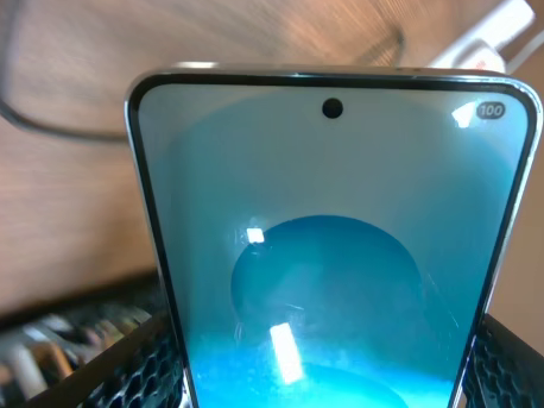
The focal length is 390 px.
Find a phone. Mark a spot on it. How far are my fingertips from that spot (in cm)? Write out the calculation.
Where the fingertips would meet: pixel (320, 331), depth ≈ 9.5 cm
Phone: pixel (331, 176), depth ≈ 7.2 cm
Ahead = object depth - fingertip depth = 7.2 - 9.5 = -2.3 cm
Right of the fingertips ≈ 0.2 cm
Down from the fingertips ≈ -3.7 cm
Straight-line distance = √(ahead² + right² + down²) = √((-2.3)² + 0.2² + (-3.7)²) = 4.4 cm
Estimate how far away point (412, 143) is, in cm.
6.9
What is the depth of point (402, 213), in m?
0.07
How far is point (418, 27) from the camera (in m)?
0.34
